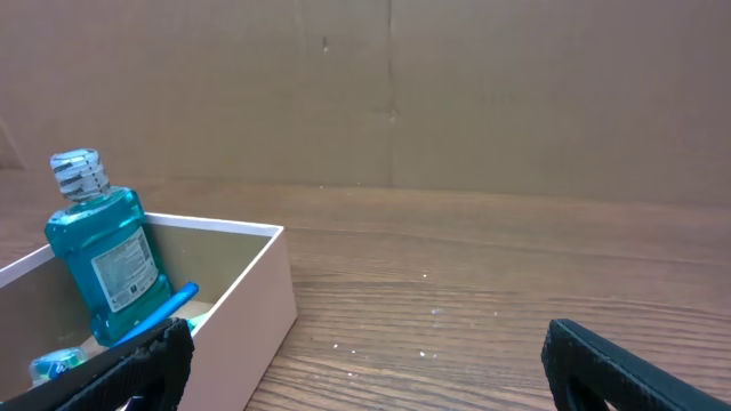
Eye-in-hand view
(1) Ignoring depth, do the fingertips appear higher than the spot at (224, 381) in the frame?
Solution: yes
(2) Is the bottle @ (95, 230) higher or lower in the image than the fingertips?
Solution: higher
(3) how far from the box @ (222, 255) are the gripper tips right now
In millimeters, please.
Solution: 285 mm
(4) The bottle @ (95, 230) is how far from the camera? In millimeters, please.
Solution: 290 mm
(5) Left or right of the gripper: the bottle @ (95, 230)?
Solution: left
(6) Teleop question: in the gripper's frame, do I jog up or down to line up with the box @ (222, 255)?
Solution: down
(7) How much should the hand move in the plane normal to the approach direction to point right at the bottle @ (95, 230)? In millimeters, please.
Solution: left 212 mm, then down 68 mm
